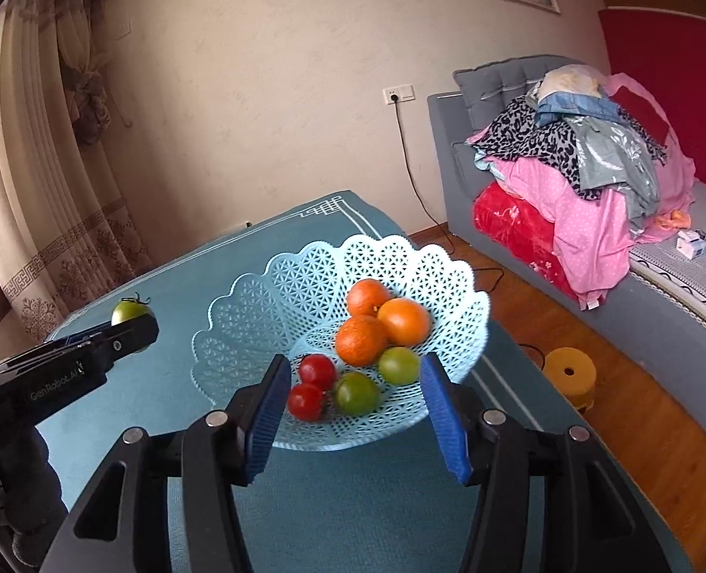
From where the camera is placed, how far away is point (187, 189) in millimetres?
1277

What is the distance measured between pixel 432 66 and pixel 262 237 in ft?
5.041

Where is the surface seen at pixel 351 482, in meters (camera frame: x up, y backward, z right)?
(-0.120, -0.156, -0.001)

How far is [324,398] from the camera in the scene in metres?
0.185

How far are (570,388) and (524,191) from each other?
33.51 inches

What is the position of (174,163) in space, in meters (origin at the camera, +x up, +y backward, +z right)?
(0.600, -1.194, -0.878)

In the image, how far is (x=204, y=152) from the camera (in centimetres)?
122.2

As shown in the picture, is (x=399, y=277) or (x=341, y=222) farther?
(x=341, y=222)

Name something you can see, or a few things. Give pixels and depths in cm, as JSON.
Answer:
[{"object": "green tomato", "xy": [131, 311], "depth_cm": 15.1}, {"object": "yellow stool", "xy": [570, 370], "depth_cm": 70.6}, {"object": "basket", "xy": [241, 312], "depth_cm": 25.2}]

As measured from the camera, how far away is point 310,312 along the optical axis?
11.19 inches

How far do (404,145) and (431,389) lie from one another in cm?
164.8

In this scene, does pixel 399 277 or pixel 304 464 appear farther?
pixel 399 277

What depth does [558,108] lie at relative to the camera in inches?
31.68

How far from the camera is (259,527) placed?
137 mm

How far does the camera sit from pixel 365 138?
1.439 meters

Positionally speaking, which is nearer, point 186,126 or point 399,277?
point 399,277

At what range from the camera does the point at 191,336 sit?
1.048 feet

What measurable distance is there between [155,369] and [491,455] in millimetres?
351
